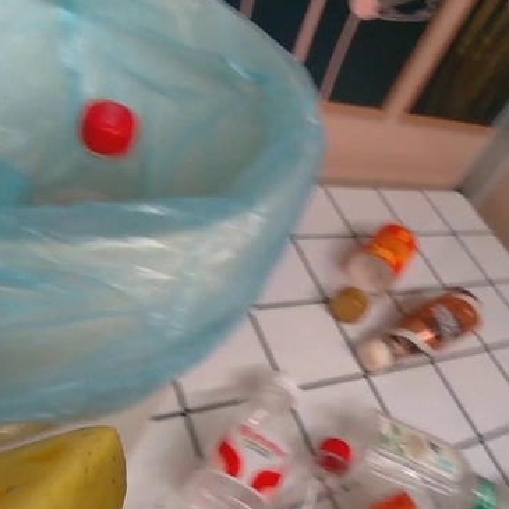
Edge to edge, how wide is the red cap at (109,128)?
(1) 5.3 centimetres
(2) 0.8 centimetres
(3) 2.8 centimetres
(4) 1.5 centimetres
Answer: (3) 2.8 centimetres
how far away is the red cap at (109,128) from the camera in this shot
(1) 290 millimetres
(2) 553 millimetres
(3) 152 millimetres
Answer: (1) 290 millimetres
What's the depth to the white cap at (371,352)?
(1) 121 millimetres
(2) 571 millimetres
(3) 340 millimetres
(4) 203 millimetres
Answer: (2) 571 millimetres
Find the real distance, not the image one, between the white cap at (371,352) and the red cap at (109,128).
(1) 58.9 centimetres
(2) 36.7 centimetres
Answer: (2) 36.7 centimetres
